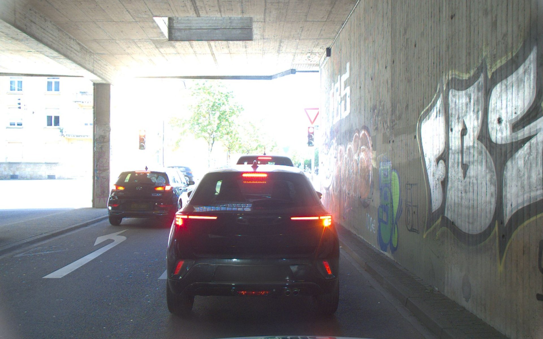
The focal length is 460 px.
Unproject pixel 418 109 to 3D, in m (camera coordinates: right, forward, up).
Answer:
(1.98, 6.35, 0.76)

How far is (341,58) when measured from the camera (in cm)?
1201

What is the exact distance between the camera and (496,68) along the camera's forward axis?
425 cm

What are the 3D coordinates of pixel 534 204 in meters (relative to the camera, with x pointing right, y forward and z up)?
(2.09, 3.69, -0.29)

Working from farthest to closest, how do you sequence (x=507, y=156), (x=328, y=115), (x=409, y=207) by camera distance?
(x=328, y=115)
(x=409, y=207)
(x=507, y=156)

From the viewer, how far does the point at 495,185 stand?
14.1 feet

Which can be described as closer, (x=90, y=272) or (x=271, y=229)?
(x=271, y=229)

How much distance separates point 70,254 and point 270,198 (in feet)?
16.6

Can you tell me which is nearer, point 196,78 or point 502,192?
point 502,192

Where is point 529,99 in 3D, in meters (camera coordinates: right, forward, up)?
(2.07, 3.73, 0.52)

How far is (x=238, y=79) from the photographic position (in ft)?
57.8

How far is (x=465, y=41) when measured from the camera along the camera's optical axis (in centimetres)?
491

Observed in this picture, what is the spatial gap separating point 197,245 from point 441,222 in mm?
3011

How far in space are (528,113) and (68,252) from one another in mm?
7376

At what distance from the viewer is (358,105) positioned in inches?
394

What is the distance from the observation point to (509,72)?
404 cm

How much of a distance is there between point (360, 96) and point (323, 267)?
6144 millimetres

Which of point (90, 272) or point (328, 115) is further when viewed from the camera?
point (328, 115)

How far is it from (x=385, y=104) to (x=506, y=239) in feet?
13.6

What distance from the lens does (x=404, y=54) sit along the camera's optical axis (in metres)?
6.93

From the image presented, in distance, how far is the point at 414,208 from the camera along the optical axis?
6500 mm

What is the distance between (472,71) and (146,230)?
8.28 meters

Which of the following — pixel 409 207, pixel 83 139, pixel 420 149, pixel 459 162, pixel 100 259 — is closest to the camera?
pixel 459 162
